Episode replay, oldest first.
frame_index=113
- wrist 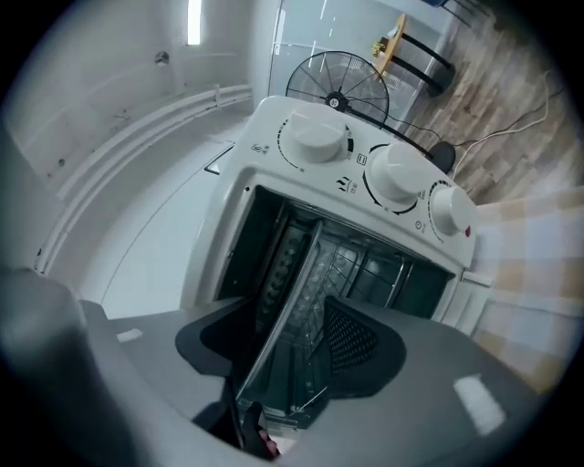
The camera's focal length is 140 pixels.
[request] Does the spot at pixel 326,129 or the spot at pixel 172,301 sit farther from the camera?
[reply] The spot at pixel 172,301.
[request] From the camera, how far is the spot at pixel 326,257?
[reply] Approximately 33 centimetres.
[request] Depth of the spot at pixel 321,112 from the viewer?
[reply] Approximately 7 centimetres.
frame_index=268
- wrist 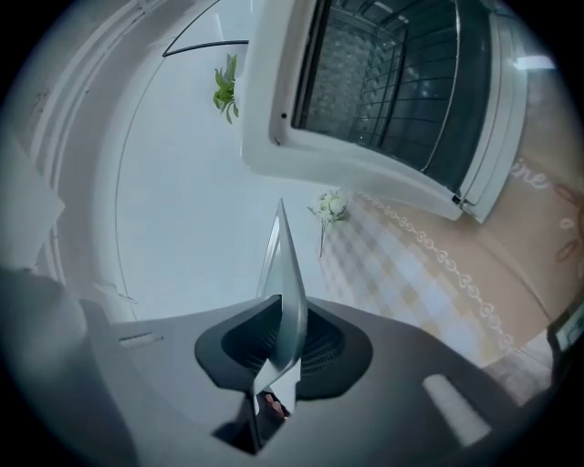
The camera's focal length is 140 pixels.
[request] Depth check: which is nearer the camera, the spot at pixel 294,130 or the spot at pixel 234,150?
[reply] The spot at pixel 294,130.
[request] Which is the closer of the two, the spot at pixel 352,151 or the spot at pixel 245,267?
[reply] The spot at pixel 352,151.
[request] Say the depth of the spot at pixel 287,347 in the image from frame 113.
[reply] Approximately 30 centimetres.
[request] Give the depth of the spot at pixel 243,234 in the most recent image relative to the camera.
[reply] Approximately 72 centimetres.
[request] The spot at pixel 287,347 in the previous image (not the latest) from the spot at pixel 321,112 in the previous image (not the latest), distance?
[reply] Approximately 45 centimetres.
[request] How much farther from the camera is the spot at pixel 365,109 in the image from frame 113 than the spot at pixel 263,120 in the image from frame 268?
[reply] 71 centimetres.
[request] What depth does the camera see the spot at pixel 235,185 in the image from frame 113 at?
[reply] Approximately 9 centimetres.
